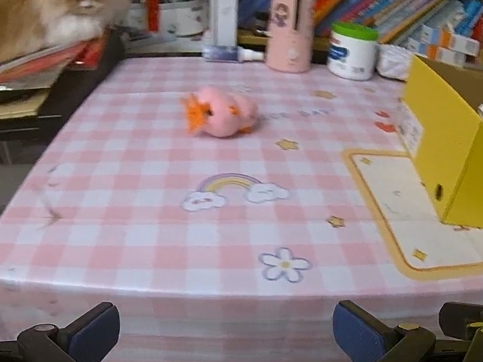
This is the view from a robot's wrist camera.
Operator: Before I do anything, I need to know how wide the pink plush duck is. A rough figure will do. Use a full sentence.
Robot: A grasp on the pink plush duck requires a jaw opening of about 6 centimeters.
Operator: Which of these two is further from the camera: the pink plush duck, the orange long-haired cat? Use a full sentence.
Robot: When the pink plush duck and the orange long-haired cat are compared by camera distance, the farther is the orange long-haired cat.
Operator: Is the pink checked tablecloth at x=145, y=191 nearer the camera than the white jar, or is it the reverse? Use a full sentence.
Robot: Of the pink checked tablecloth and the white jar, the camera is closer to the pink checked tablecloth.
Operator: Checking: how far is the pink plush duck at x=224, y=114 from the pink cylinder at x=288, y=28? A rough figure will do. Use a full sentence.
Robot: In the real scene, the pink plush duck and the pink cylinder are separated by 31 centimeters, point to point.
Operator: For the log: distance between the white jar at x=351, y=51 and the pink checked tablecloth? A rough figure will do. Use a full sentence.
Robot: As the crow flies, the white jar to the pink checked tablecloth is 49 centimeters.
